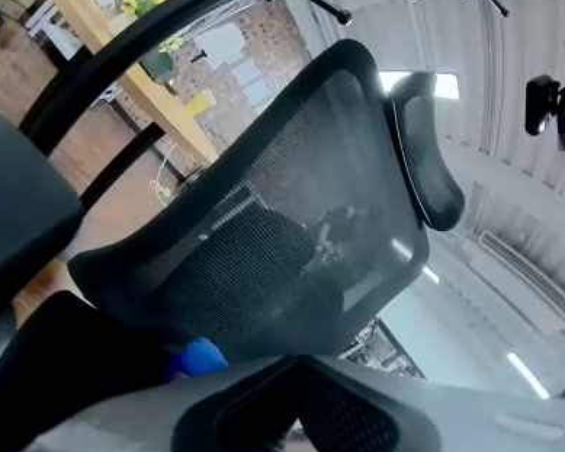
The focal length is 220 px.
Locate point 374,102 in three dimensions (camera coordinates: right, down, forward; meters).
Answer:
(0.142, -0.197, 0.309)

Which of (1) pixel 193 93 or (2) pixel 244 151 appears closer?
(2) pixel 244 151

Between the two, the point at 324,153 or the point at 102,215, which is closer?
the point at 324,153

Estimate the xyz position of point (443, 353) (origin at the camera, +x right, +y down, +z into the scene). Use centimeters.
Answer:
(261.0, 204.5, 270.3)

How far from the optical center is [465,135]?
1688 millimetres

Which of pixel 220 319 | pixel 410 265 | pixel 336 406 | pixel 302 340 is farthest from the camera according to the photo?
pixel 410 265

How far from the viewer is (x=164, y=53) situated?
1.569 feet

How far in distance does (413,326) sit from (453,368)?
990mm

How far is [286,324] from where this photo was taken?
33.3cm

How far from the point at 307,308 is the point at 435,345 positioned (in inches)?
156.34

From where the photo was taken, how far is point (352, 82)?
27.8 centimetres

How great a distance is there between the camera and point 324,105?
26.9 centimetres

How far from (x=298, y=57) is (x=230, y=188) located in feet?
9.260

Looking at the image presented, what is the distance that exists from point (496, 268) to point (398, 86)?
262.3cm

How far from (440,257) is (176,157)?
368.3 cm

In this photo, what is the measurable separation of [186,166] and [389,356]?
422.4 centimetres

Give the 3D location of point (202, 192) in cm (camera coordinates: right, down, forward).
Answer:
(-8.3, -3.5, 22.3)

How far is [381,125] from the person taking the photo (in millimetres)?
329

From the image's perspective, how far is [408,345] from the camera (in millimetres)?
3150

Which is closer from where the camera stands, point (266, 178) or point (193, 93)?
point (266, 178)

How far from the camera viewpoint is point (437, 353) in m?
2.767

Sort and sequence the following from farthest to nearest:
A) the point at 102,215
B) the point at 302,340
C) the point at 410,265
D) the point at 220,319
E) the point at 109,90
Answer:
1. the point at 109,90
2. the point at 102,215
3. the point at 410,265
4. the point at 302,340
5. the point at 220,319

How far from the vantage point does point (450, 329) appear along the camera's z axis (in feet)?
9.169
